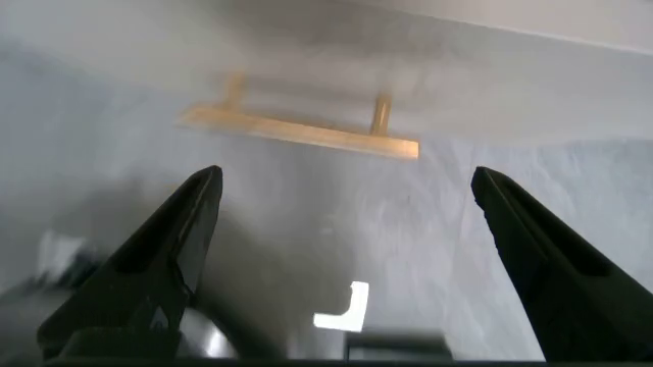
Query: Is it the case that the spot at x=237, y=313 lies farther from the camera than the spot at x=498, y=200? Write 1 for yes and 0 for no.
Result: 1
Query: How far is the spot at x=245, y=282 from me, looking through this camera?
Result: 28.1 centimetres
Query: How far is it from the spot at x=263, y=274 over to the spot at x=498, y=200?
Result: 22.0 centimetres
